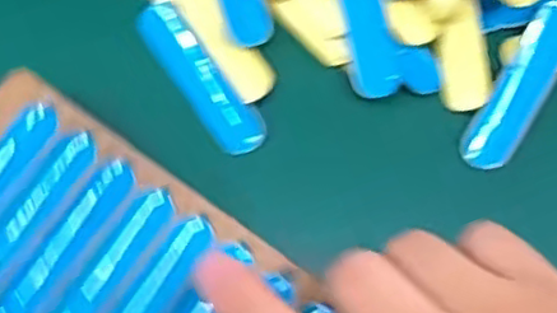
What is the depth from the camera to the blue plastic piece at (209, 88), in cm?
27.3
